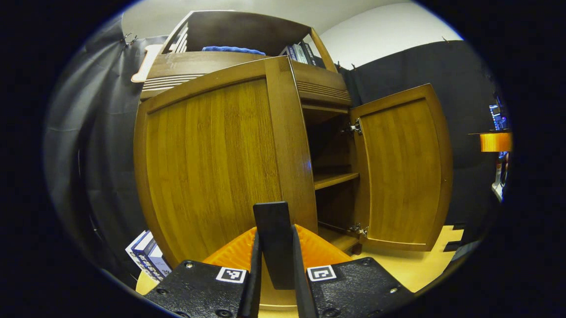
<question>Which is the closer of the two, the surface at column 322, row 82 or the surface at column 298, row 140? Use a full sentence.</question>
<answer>Looking at the surface at column 322, row 82 and the surface at column 298, row 140, what sits nearer the lens is the surface at column 298, row 140.</answer>
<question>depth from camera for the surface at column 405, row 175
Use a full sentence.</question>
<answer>The surface at column 405, row 175 sits 30.1 cm from the camera.</answer>
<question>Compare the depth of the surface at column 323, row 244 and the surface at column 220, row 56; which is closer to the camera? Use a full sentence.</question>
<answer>For the surface at column 323, row 244 versus the surface at column 220, row 56, closer to the camera is the surface at column 323, row 244.</answer>
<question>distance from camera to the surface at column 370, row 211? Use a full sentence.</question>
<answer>Seen from the camera, the surface at column 370, row 211 lies at a depth of 39.1 cm.</answer>
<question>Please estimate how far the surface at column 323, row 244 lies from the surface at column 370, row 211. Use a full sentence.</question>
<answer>The Euclidean distance from the surface at column 323, row 244 to the surface at column 370, row 211 measures 38.3 cm.</answer>
